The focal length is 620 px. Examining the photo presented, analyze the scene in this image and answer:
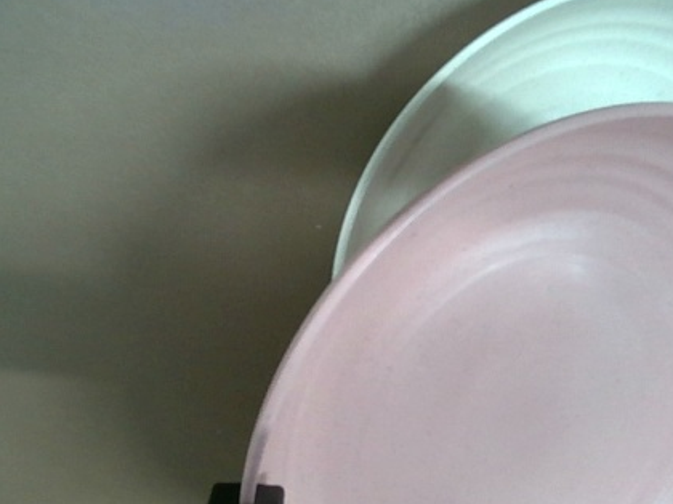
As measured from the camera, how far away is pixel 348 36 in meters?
0.21

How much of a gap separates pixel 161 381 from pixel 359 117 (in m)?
0.13

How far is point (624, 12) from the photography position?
0.664 ft

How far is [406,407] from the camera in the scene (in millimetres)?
174

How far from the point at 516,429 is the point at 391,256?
0.265 feet

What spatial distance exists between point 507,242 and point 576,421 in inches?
2.87

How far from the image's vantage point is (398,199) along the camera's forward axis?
21.0 centimetres

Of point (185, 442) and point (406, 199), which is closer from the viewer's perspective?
point (406, 199)

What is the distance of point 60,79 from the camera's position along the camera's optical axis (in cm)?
19.7

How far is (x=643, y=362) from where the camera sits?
0.644 feet

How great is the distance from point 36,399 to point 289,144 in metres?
0.14

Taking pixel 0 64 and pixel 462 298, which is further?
pixel 0 64

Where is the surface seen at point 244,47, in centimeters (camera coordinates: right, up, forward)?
(-3.0, 6.6, 20.5)

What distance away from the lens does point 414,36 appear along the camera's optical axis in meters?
0.21

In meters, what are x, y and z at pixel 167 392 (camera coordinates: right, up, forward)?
(-0.068, -0.057, 0.242)

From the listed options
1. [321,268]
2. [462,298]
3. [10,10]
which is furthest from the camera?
[321,268]

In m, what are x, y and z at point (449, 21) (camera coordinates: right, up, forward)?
(0.037, 0.076, 0.216)

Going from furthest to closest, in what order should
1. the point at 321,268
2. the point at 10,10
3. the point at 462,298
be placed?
1. the point at 321,268
2. the point at 10,10
3. the point at 462,298

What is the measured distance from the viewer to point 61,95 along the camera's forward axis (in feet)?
0.65

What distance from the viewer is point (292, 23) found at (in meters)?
0.21

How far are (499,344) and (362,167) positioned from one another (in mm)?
83
